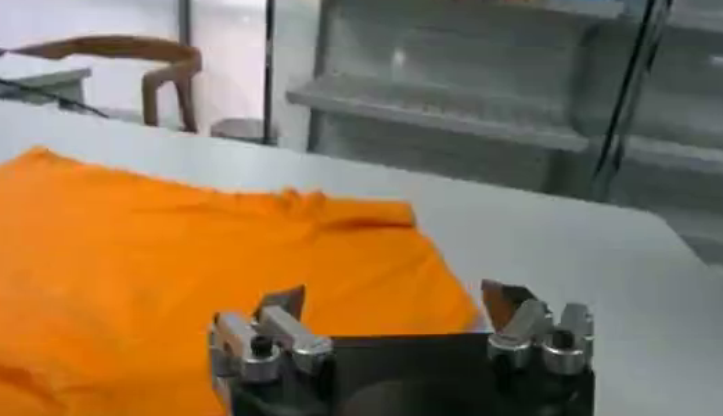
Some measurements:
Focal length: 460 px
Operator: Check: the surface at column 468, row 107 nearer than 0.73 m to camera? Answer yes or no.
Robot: No.
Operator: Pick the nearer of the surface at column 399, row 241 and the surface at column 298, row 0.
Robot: The surface at column 399, row 241.
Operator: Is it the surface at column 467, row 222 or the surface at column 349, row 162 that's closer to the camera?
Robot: The surface at column 467, row 222.
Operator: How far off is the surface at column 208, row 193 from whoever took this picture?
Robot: 0.544 m.
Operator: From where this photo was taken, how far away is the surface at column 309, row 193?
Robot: 0.581 m.
